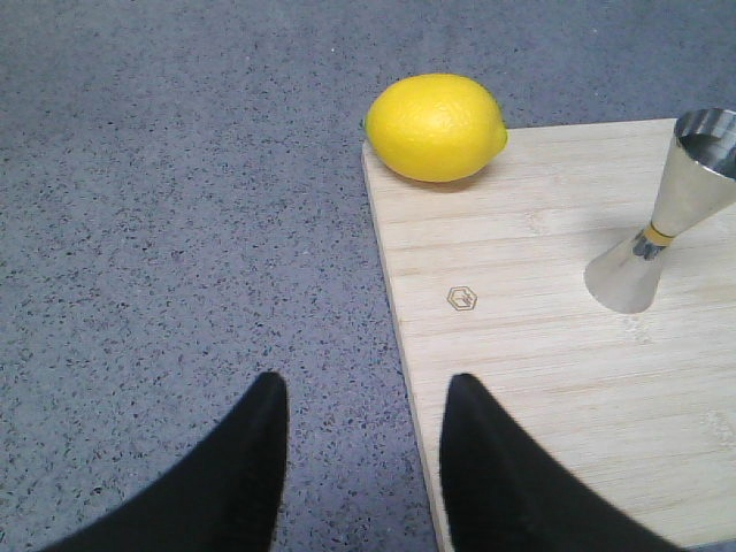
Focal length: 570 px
(1) i need the depth for point (580, 506)
In inches, please.
Solution: 2.8 inches
(2) Camera-to-point (481, 109) range? In inches, please.
Solution: 13.2 inches
(3) the depth at point (385, 269)? In inches, please.
Solution: 13.5 inches
(4) In three-dimensional space, how far apart are point (671, 212) and point (481, 109)? In inches, please.
Solution: 4.7 inches
(5) From where this photo was taken, how far away is point (671, 212)? In inches, please.
Solution: 10.7 inches
(6) Give the depth of point (635, 25) relative to the camera. In inches, please.
Solution: 21.1 inches
(7) What distance is point (588, 120) from the camera at? In inches, please.
Solution: 17.9 inches
(8) What's the camera depth reading for point (128, 217)? In inches, please.
Solution: 14.6 inches
